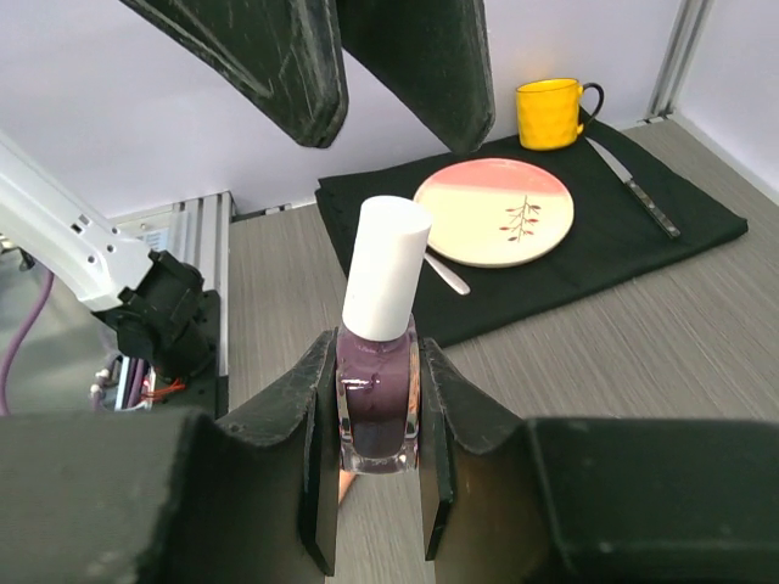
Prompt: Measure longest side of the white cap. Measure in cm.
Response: 3.3

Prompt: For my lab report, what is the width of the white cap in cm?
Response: 1.5

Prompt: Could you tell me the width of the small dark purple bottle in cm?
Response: 1.9

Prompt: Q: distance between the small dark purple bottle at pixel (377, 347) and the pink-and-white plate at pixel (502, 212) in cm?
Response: 54.9

